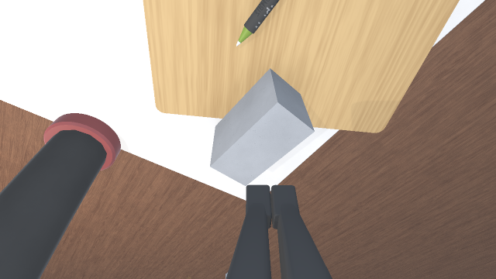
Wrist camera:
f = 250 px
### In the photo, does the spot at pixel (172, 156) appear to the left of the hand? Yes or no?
yes

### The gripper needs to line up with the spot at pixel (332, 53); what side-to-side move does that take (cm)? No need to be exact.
right 8

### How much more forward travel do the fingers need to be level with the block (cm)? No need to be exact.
13

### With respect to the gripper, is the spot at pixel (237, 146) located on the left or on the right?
left

